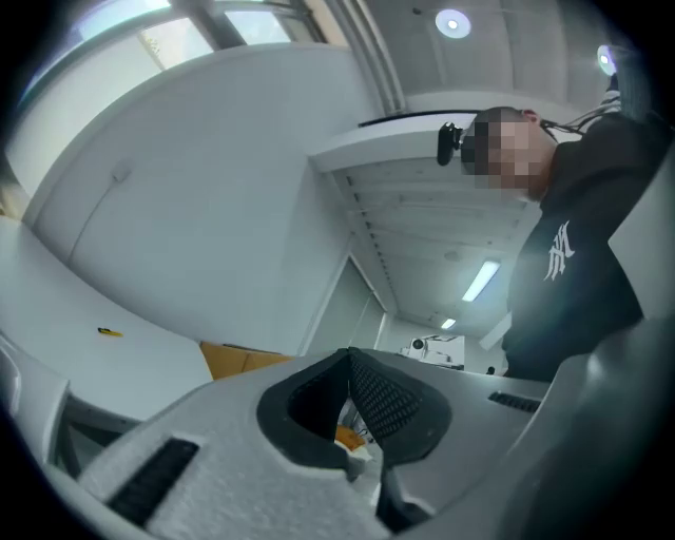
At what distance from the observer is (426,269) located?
260.2 cm

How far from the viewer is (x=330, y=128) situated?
1404mm

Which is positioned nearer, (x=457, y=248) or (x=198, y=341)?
(x=198, y=341)

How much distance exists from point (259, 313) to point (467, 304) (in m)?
3.89

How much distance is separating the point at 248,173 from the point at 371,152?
92.4cm

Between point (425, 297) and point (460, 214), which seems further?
point (425, 297)

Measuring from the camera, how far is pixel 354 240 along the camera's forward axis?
2297mm

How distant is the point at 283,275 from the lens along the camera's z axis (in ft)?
4.38

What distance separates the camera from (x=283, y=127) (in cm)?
100.1

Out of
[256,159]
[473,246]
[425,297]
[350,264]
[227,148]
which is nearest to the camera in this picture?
[227,148]

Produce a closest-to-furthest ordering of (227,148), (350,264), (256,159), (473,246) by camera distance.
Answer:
(227,148) → (256,159) → (473,246) → (350,264)

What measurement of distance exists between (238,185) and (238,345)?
45.03 inches

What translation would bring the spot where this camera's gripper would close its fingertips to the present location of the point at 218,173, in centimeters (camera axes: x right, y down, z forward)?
(-75.7, -65.0, 63.8)

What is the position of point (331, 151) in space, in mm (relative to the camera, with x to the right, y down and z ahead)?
(-75, -1013, 1167)

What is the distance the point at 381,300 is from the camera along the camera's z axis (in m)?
4.34

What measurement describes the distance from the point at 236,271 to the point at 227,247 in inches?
7.00

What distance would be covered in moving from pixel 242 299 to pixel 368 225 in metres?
1.90

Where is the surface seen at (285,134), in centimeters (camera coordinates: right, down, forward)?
(-45.5, -112.2, 103.7)

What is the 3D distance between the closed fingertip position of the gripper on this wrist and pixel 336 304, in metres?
2.49

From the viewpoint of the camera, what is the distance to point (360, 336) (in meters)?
3.68

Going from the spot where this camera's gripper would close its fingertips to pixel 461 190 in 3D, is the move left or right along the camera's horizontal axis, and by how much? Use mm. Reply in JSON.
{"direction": "right", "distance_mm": 1158}

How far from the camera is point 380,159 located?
3.578 feet

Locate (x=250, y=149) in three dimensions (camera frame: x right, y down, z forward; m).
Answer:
(-0.628, -0.847, 0.864)

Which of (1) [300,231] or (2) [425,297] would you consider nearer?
(1) [300,231]

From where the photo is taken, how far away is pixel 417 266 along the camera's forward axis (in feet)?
8.70

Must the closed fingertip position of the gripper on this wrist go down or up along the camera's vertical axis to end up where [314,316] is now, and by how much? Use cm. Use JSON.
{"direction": "down", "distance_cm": 49.5}

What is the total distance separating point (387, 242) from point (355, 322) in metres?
1.84
